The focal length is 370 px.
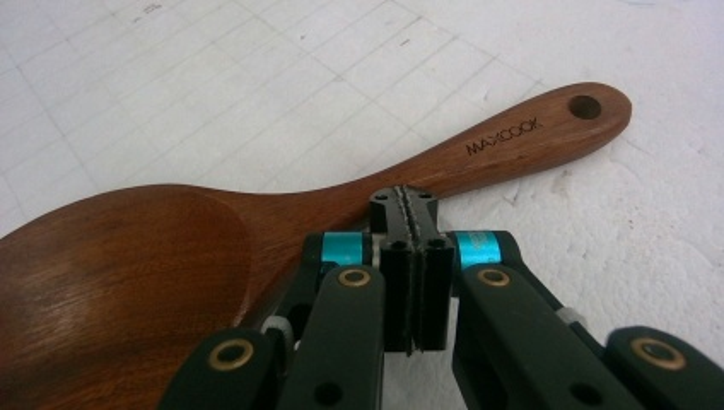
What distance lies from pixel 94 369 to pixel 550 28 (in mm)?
181

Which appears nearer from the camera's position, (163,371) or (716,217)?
(163,371)

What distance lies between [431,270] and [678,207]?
8.5 cm

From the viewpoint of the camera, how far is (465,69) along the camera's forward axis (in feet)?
0.460

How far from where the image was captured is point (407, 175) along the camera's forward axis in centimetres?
9.9

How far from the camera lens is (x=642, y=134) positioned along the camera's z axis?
0.119 metres

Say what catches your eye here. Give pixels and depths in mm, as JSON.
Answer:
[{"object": "spoon", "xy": [128, 263], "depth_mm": 88}]

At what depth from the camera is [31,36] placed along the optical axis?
17.7cm

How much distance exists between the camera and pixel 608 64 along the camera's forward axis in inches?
5.31

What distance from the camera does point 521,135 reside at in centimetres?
10.3

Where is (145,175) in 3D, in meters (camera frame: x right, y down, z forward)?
(-0.076, -0.010, 0.131)

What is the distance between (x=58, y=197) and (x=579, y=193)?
174 millimetres

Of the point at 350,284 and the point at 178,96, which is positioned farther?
the point at 178,96

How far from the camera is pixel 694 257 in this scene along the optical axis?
99 mm

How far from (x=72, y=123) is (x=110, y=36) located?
0.173 ft

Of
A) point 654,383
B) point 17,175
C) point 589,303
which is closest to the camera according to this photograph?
point 654,383

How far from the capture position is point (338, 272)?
70mm

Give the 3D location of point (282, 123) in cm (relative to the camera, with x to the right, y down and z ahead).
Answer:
(-2.9, -3.0, 13.6)
